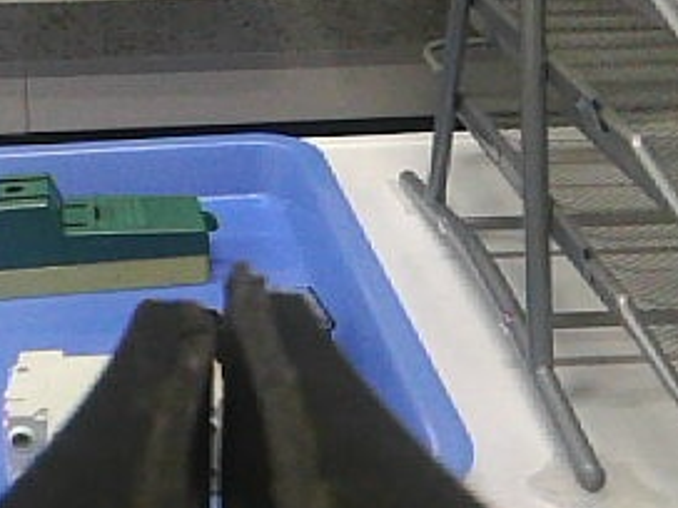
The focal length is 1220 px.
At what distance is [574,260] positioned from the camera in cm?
46.8

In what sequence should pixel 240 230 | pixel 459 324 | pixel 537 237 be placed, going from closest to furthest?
1. pixel 537 237
2. pixel 459 324
3. pixel 240 230

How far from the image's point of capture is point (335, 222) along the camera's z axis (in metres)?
0.59

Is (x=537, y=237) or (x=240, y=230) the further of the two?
(x=240, y=230)

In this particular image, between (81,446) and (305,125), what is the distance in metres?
0.69

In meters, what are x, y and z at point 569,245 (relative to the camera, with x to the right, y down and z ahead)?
(0.086, -0.004, 0.475)

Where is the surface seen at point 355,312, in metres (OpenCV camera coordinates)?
(0.007, 0.024, 0.527)

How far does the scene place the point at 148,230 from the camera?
1.869 feet

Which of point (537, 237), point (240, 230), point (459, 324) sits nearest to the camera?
point (537, 237)

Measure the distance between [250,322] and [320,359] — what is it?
0.01 meters

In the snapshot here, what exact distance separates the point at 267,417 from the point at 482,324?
47.8cm

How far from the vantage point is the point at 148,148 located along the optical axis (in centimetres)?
66.5

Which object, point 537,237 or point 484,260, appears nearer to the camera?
point 537,237

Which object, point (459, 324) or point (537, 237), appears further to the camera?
point (459, 324)

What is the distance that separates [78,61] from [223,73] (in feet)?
0.29

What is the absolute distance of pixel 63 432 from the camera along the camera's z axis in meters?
0.09

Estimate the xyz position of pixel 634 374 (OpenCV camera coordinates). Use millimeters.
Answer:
(121, 49, 535)

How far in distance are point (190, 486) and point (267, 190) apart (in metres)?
0.59

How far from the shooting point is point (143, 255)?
57.4 centimetres

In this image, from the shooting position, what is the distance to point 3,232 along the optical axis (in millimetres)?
553

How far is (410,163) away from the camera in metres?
0.73

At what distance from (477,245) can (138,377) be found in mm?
493

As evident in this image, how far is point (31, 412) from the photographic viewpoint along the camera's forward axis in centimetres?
42.4
